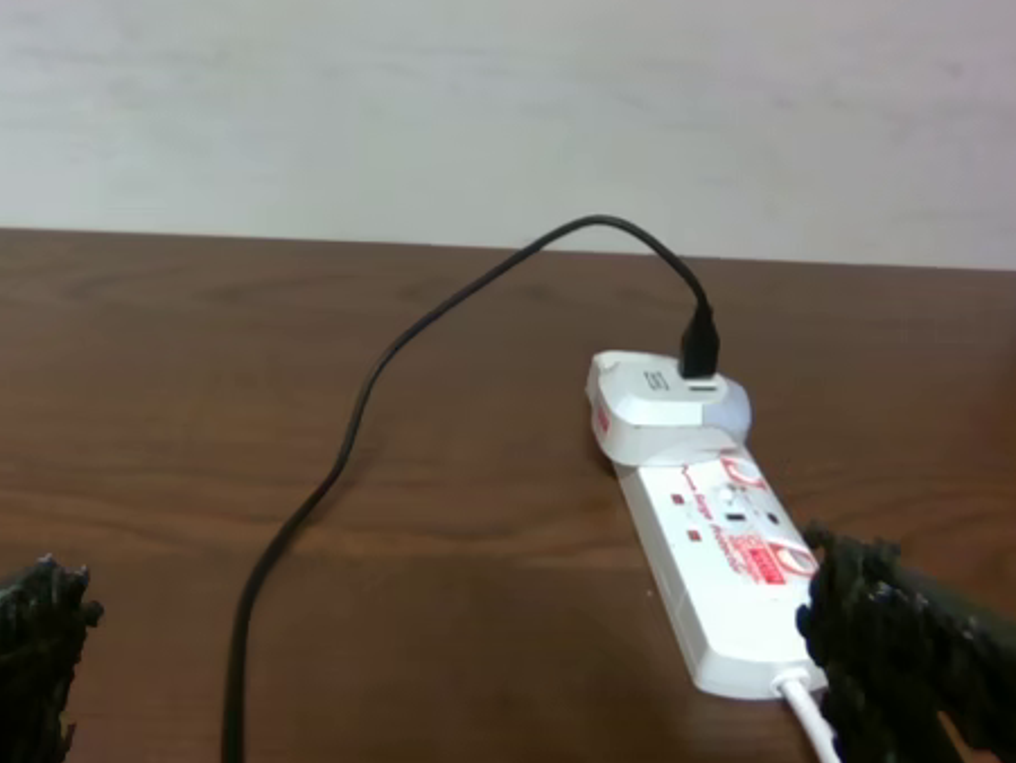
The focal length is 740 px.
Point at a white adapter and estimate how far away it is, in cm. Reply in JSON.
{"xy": [734, 565], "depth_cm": 29.1}
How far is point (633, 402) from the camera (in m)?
0.33
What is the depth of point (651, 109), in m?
0.57
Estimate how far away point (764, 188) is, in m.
0.60
